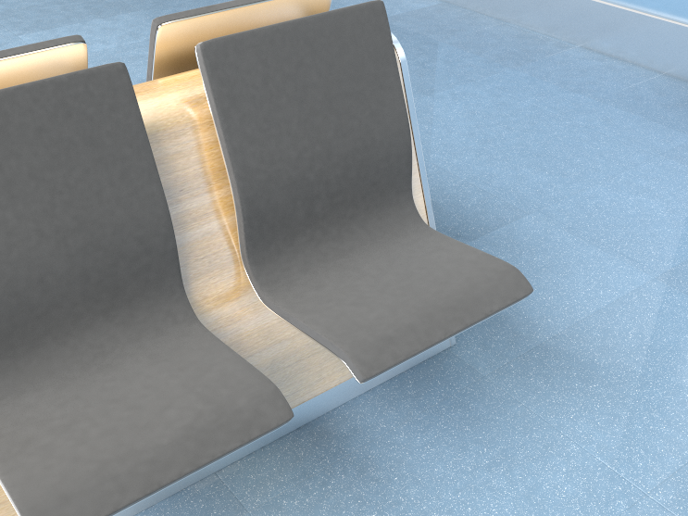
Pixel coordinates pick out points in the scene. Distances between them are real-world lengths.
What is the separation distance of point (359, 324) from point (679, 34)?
9.48 feet

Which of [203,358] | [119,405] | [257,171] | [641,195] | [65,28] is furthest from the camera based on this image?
[65,28]

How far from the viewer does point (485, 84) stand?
386 cm

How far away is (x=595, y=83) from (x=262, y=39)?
8.34 feet

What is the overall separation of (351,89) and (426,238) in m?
0.40

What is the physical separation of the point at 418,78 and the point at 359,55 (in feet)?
6.87

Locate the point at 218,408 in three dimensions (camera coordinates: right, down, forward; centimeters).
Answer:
(-23, 27, 147)

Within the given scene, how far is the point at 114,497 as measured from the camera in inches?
52.0

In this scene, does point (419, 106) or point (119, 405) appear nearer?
point (119, 405)

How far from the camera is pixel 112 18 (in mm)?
4656

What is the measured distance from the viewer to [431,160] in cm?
321

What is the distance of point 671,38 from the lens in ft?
12.8

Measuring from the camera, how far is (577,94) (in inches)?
149

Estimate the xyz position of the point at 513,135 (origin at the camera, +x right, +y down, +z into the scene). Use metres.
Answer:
(0.69, -0.50, 3.40)

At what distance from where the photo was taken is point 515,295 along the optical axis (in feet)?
5.95

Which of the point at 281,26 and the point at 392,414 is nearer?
the point at 281,26

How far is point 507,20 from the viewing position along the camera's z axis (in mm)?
4624

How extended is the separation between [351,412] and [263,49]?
901mm

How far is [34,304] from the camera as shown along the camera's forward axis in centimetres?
153

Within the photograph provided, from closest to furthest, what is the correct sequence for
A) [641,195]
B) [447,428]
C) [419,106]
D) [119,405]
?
1. [119,405]
2. [447,428]
3. [641,195]
4. [419,106]

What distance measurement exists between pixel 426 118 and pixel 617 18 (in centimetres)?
125

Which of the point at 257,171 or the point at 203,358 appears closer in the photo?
the point at 203,358

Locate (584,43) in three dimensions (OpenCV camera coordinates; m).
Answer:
(1.23, -1.10, 4.28)
